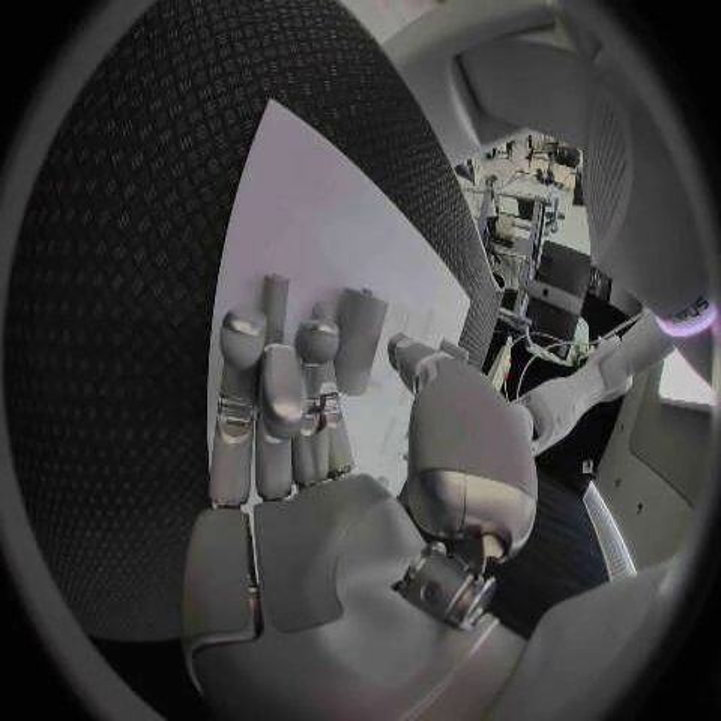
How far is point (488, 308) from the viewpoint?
477 millimetres

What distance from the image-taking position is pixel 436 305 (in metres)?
0.245

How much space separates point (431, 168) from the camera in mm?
169

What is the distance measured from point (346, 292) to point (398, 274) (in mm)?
71

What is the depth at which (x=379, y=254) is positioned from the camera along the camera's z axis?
6.14 inches

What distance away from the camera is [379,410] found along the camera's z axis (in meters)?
0.231

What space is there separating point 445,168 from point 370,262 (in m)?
0.157

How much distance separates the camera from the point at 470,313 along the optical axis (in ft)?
1.212

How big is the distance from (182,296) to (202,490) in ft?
0.384

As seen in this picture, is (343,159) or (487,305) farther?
(487,305)

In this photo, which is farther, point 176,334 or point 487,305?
point 487,305

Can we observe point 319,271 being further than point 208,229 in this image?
Yes

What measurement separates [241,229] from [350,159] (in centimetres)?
8.4

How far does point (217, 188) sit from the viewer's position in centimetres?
7.5

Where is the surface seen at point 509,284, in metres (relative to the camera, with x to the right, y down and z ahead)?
(1.394, -0.545, 1.455)

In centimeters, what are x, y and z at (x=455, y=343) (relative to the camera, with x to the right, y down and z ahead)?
(18.5, -2.4, 34.4)

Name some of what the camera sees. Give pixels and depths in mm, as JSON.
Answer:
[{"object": "white board", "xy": [301, 197], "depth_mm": 103}]

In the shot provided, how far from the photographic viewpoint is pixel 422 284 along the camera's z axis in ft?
0.691
